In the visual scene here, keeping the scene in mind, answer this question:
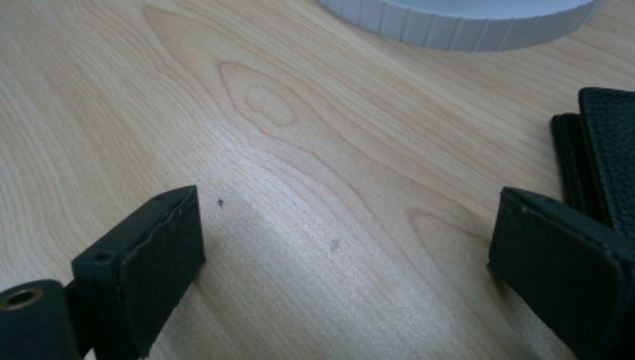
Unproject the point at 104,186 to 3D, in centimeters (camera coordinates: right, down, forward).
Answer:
(-7.2, 0.2, 10.9)

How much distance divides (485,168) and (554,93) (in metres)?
0.049

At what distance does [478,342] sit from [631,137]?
7.6cm

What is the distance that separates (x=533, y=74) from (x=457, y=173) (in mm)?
62

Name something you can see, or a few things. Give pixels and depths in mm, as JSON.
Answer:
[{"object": "black leather-like wallet", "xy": [599, 158], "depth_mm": 94}]

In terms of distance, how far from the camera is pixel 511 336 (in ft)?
0.286

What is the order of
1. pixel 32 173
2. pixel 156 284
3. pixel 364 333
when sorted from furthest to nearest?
pixel 32 173 > pixel 364 333 > pixel 156 284

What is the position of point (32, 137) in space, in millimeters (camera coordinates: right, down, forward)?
(-105, -16, 119)

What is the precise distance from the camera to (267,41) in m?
0.142

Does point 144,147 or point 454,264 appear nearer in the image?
point 454,264

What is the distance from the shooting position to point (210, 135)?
0.119m

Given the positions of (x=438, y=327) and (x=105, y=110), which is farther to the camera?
(x=105, y=110)

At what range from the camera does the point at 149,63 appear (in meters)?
0.136

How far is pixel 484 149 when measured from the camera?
0.115m

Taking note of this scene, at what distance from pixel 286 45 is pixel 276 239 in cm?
8.6

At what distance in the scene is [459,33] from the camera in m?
0.132

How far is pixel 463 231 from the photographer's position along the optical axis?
0.101 metres

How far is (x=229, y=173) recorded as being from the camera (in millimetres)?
111
